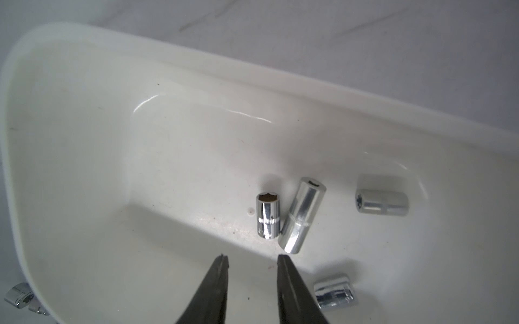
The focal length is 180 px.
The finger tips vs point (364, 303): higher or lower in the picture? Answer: Higher
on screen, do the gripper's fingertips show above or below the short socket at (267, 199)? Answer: Below
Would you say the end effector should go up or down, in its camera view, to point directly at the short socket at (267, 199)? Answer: Up
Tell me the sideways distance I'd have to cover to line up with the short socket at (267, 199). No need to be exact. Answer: 1 cm right
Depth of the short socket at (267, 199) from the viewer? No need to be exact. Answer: 12 cm
